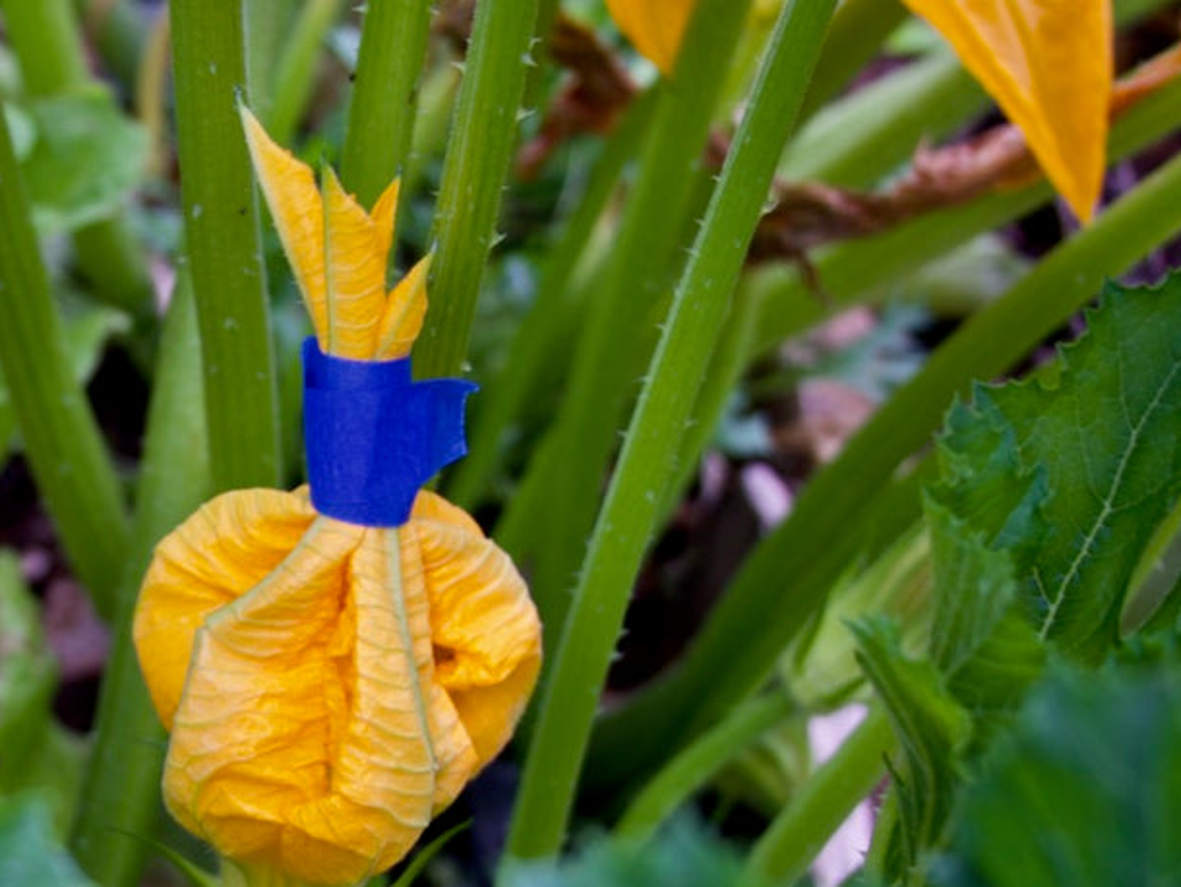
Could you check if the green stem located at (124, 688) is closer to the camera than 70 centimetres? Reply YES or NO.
YES.

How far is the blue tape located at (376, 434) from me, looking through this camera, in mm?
388

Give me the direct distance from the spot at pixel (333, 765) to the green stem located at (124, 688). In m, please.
0.115

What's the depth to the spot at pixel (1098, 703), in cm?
30.2

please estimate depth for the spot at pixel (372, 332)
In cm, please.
38.5

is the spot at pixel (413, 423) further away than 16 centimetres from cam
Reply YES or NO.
YES.

